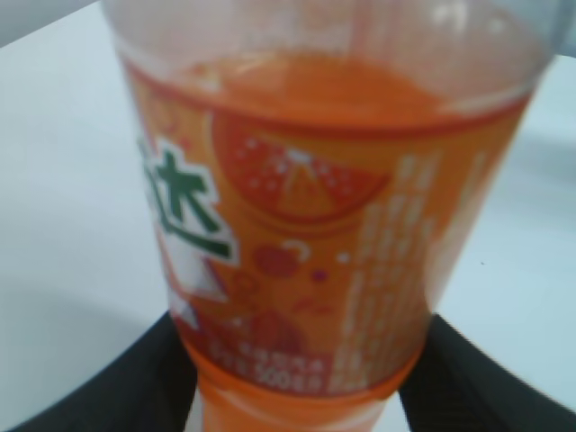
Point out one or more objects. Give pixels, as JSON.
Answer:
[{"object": "bottle", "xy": [315, 234]}]

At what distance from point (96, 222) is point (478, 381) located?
0.224 m

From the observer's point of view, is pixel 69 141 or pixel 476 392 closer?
pixel 476 392

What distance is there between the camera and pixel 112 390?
7.7cm

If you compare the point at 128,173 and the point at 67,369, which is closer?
the point at 67,369

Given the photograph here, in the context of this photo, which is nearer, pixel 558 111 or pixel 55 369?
pixel 55 369

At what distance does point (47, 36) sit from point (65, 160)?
17.3cm

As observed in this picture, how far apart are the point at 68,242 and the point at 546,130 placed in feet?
1.183

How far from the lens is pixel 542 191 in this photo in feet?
1.017

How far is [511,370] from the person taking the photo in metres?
0.209

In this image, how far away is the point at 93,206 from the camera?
259mm

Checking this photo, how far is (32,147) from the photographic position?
286mm

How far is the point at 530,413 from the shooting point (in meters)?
0.070

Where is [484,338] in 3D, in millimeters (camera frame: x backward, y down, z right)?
(-220, 67, 96)

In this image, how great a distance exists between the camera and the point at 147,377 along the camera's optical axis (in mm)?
82

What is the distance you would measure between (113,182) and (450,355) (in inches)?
9.40

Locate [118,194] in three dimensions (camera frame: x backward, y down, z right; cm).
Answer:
(-26.9, -0.5, -10.4)

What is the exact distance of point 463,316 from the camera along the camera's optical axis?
22.7 centimetres
